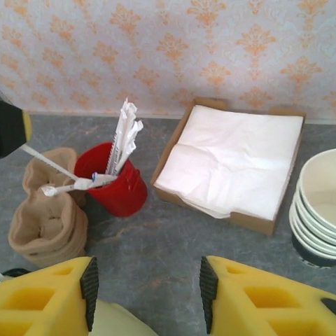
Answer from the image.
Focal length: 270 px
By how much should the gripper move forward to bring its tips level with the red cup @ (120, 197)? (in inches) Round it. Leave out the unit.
13

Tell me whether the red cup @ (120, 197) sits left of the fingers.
Yes.

